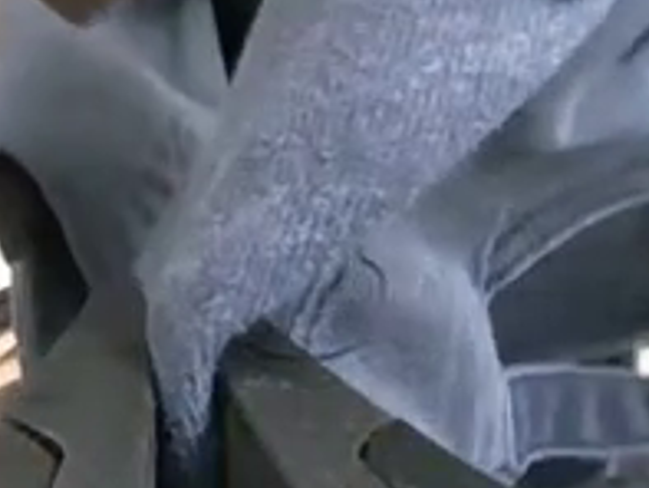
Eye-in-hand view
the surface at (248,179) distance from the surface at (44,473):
3.7 centimeters
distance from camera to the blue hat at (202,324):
9.2 centimeters
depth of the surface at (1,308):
41.9 centimeters
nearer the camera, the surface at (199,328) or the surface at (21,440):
the surface at (21,440)
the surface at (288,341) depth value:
9.5 centimeters
